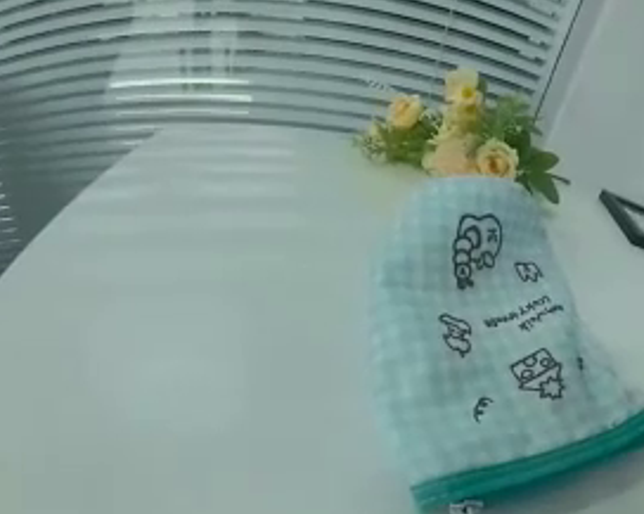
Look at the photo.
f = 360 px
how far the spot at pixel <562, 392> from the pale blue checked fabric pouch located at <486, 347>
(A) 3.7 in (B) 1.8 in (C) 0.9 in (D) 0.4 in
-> (B) 1.8 in
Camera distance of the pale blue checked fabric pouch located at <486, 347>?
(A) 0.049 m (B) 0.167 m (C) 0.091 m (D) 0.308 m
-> (B) 0.167 m
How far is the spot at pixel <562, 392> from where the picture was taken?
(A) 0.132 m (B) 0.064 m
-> (A) 0.132 m
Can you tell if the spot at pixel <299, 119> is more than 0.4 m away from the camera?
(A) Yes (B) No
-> (A) Yes
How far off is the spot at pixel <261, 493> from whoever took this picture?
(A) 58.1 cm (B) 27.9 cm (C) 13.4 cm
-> (C) 13.4 cm
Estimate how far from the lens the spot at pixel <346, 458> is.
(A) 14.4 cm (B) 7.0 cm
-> (A) 14.4 cm
